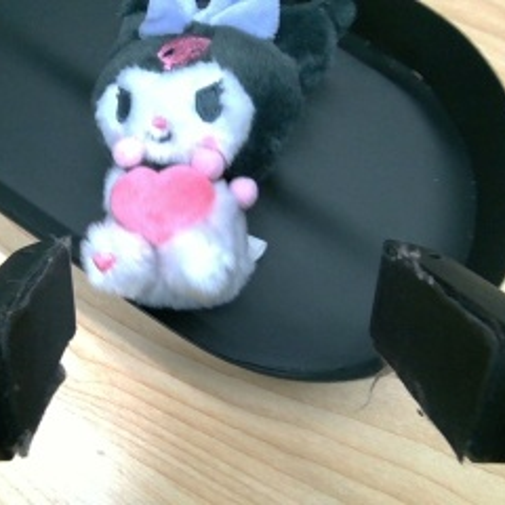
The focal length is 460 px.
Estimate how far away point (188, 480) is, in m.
0.17
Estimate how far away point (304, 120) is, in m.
0.20
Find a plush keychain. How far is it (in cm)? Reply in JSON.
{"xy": [213, 68], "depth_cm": 14.3}
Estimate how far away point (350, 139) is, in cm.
19.3
